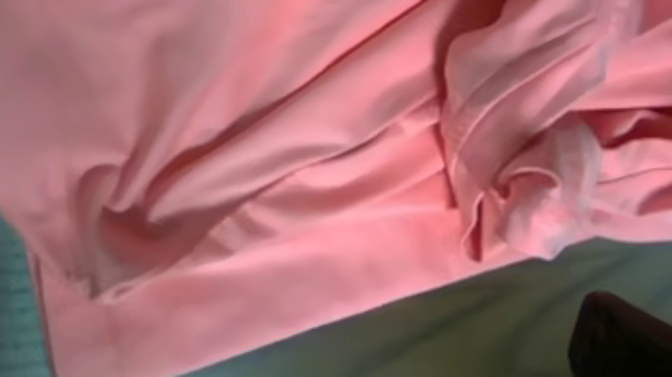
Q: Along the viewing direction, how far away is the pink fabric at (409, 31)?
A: 0.204 m.
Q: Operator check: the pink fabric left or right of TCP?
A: Right.
